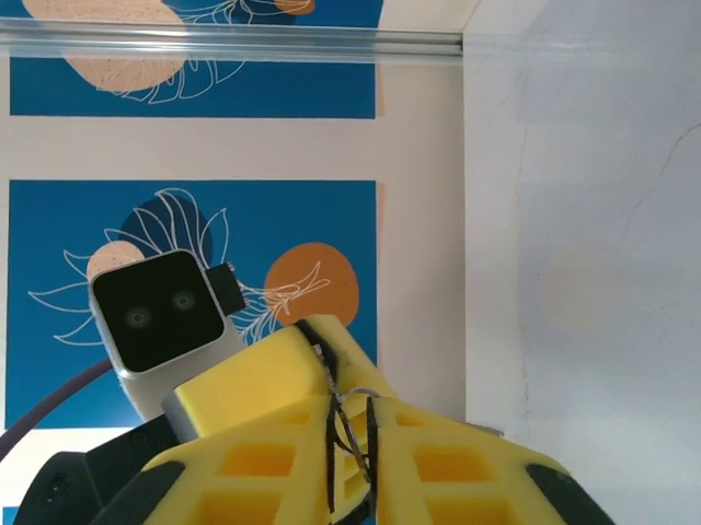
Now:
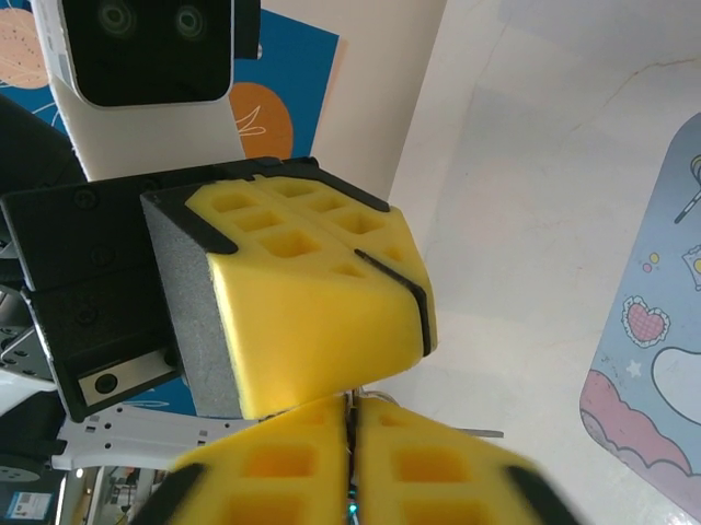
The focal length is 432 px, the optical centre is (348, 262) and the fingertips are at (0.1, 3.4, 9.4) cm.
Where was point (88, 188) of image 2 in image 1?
[140, 431]
